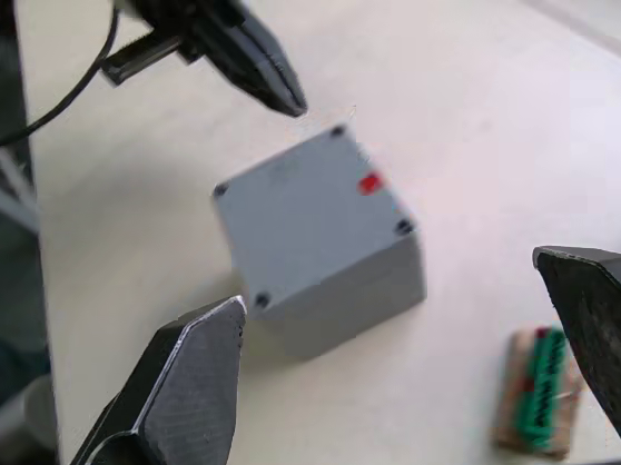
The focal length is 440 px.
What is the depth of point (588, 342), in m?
0.084
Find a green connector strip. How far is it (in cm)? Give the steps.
Position in the image: (542, 383)
Opposite edges: (532, 448), (550, 328)
Apparent size = sqrt((550 - 532)^2 + (448 - 328)^2) = 121 px
True size: about 4.7 cm
Distance from the camera = focal length * true size / apparent size = 440 * 4.7 / 121 = 17.1 cm
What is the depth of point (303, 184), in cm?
18.6
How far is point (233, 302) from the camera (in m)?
0.103
